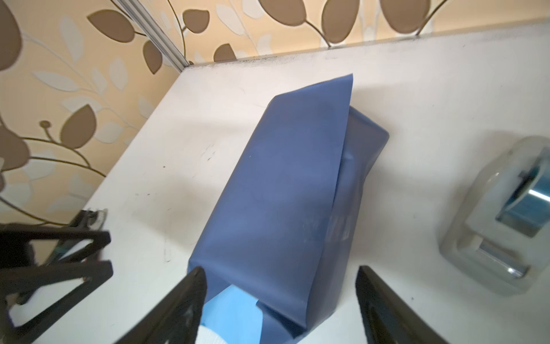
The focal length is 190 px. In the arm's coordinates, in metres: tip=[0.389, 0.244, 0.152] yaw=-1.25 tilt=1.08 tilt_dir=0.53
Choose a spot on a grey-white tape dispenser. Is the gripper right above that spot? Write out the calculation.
Grey-white tape dispenser: pixel (500, 232)
Where the gripper would land: (308, 286)
Offset right in the picture ≈ 0.145 m
Offset up in the picture ≈ 0.035 m
Picture right, in the arm's axes = (cos(yaw), sin(yaw)) = (cos(-1.25), sin(-1.25)) = (0.315, -0.949)
Picture up, in the arm's axes = (-sin(yaw), cos(yaw)) = (0.949, 0.315)
Move = offset right × picture right + offset up × picture up = 0.145 × (0.315, -0.949) + 0.035 × (0.949, 0.315) = (0.079, -0.127) m
Target = tip + move = (0.389, 0.244) + (0.079, -0.127) = (0.468, 0.117) m
Distance to move = √(0.079² + (-0.127)²) = 0.150 m
Lined up (within 0.02 m)? 0.150 ≥ 0.02, so no
